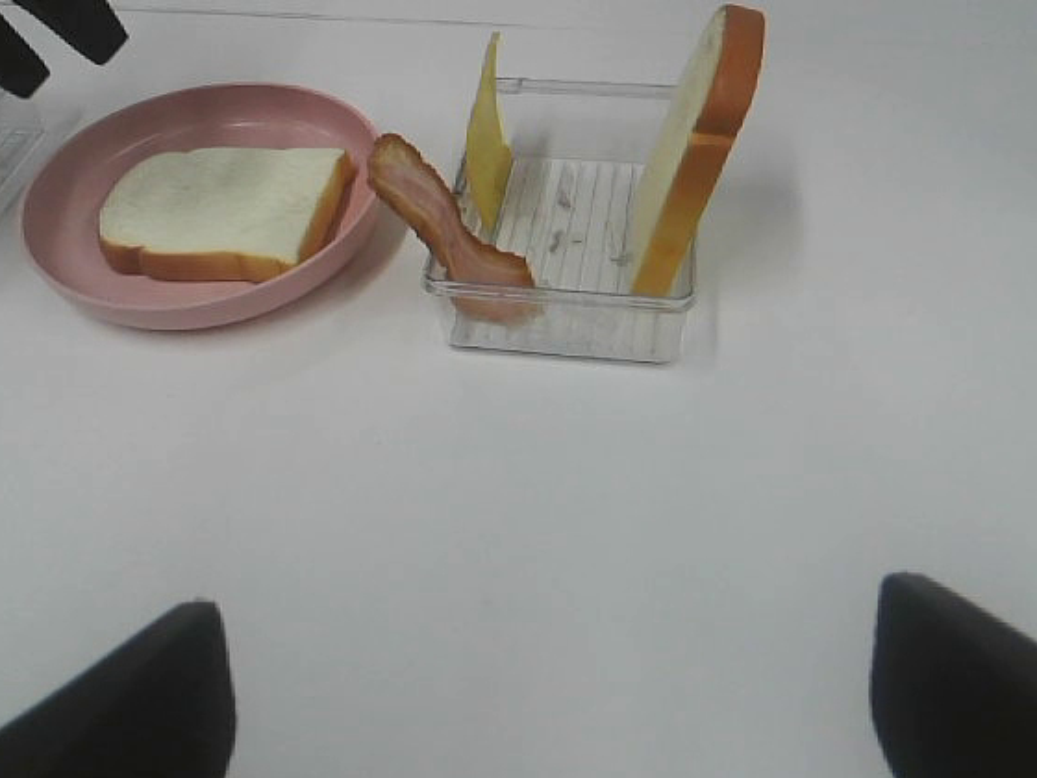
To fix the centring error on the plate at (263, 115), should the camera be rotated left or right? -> Left.
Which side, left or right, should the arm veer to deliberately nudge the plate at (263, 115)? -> Left.
